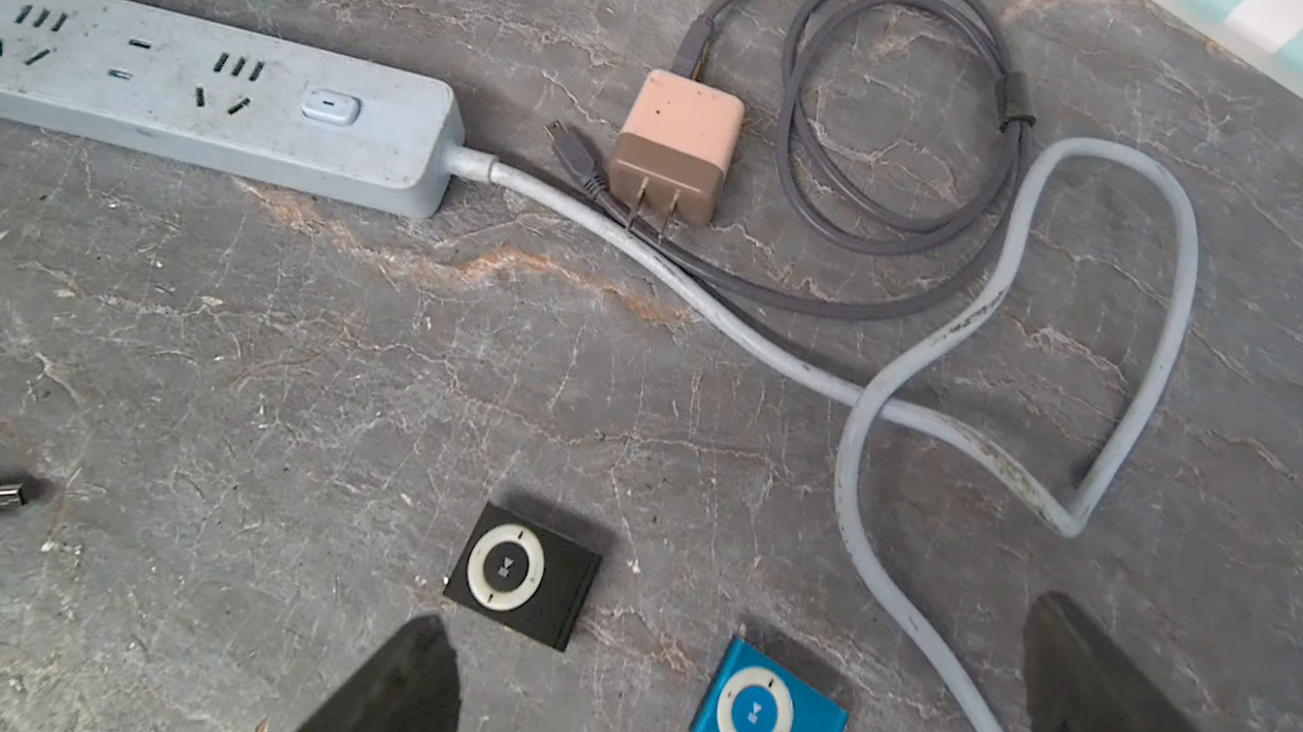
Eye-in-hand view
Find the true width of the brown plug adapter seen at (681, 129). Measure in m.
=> 0.041m
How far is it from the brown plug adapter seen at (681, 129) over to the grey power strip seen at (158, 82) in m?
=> 0.182m
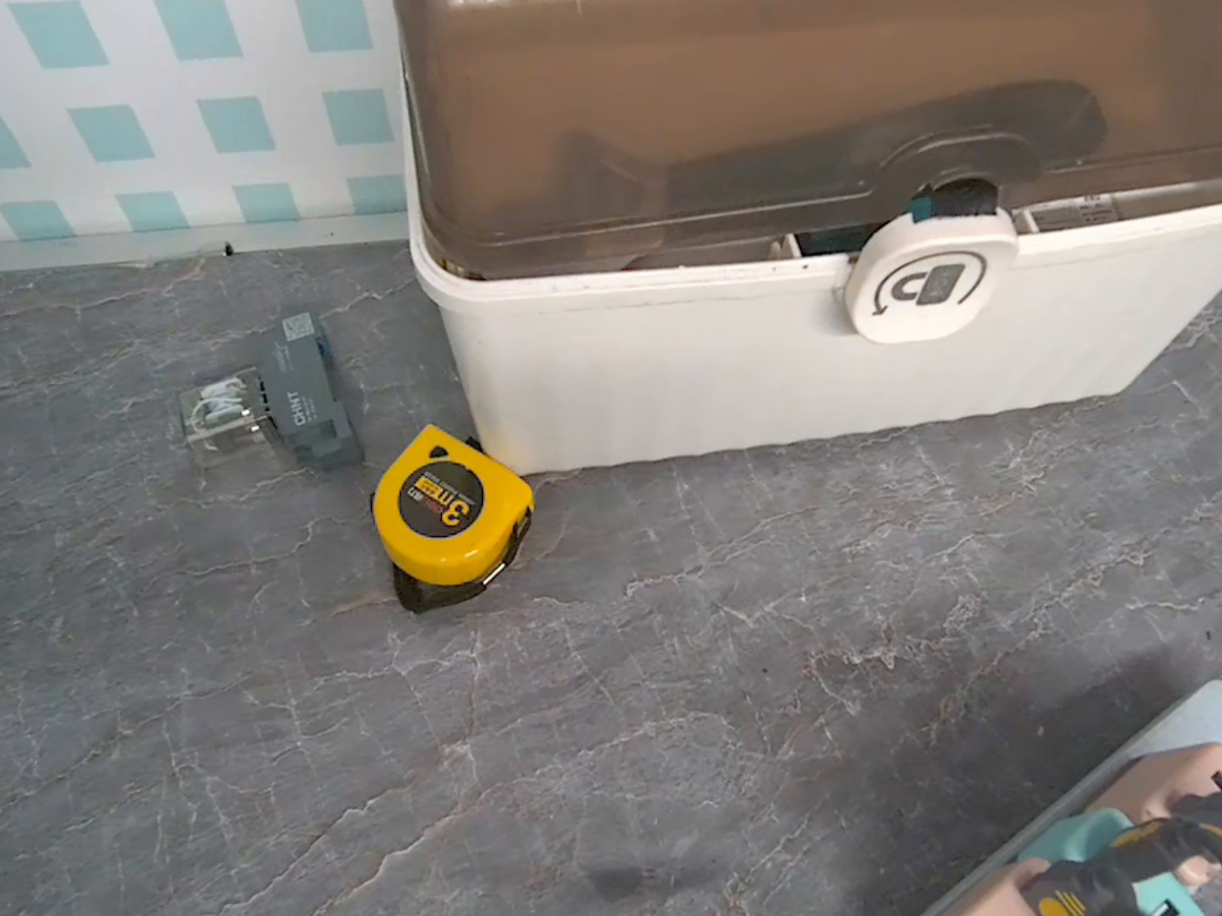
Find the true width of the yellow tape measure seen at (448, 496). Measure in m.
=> 0.061m
